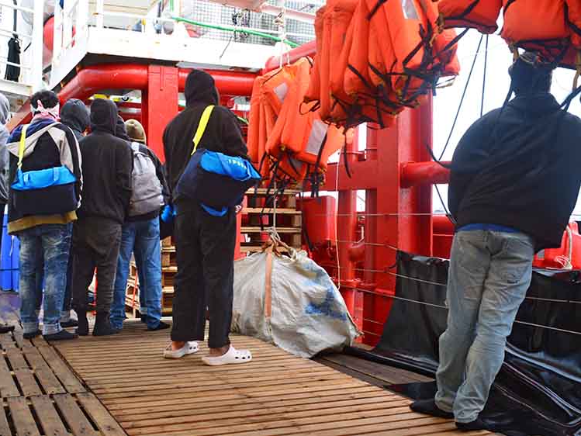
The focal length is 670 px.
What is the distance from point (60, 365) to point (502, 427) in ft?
8.25

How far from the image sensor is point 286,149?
532cm

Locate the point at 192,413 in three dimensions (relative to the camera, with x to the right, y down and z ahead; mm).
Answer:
(-439, 881, 3014)

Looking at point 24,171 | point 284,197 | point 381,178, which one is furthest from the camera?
point 284,197

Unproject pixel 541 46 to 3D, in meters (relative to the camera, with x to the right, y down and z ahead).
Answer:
(1.00, -0.68, 2.62)

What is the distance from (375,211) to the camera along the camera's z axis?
5729 millimetres

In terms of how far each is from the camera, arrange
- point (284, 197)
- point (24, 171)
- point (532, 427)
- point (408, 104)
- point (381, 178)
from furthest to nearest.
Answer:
1. point (284, 197)
2. point (381, 178)
3. point (24, 171)
4. point (408, 104)
5. point (532, 427)

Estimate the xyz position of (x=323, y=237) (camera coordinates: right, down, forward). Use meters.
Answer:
(0.36, 0.22, 7.36)

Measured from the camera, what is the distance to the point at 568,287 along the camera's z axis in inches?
136

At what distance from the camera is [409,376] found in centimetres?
413

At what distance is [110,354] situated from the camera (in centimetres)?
429

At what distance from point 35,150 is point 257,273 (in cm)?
179

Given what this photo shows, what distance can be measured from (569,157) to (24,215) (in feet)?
11.5

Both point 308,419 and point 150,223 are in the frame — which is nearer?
point 308,419

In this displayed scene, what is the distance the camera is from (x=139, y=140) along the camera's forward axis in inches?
222

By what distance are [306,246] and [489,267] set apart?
478 centimetres

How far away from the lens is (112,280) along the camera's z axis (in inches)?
195

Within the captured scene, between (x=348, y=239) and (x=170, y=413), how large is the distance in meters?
3.57

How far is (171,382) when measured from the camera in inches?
141

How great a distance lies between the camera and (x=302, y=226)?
755 centimetres

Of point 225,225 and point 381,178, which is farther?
point 381,178

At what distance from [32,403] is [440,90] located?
3.13 meters

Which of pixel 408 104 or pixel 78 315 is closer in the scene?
pixel 408 104
